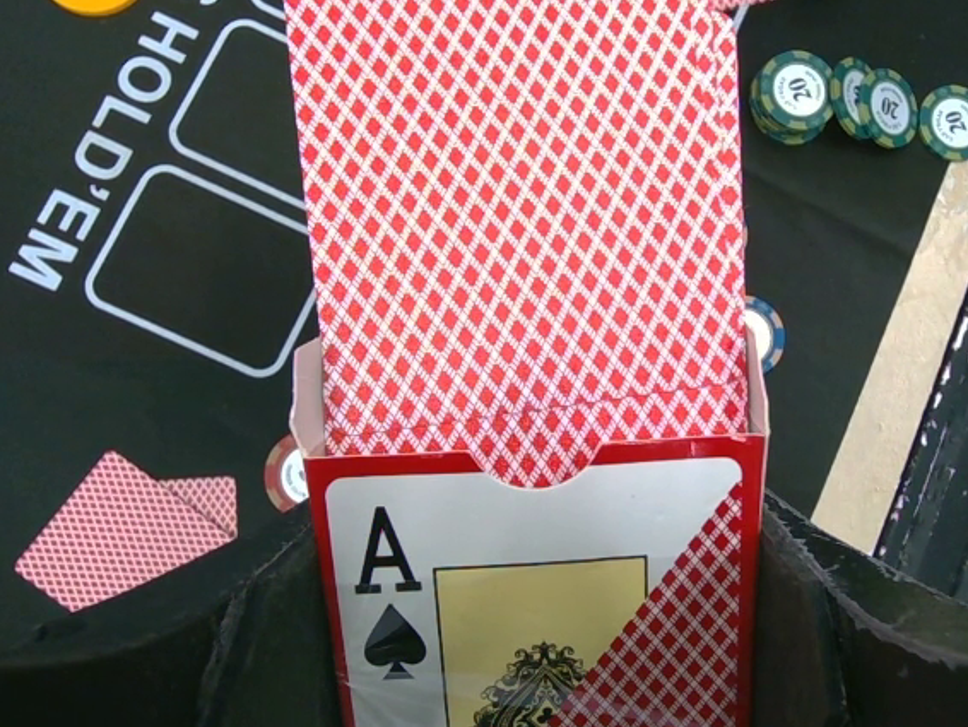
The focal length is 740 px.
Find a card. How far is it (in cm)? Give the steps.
Location: (503, 579)
Opposite edges: (341, 626), (737, 603)
Span in the image = √((737 − 341)² + (626 − 603)²) = 397 px
Physical span ≈ 5.8 cm
Depth = focal length × physical span / span in the image = 740 × 5.8 / 397 = 10.8 cm
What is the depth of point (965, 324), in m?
0.368
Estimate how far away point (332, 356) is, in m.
0.105
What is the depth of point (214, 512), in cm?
32.2
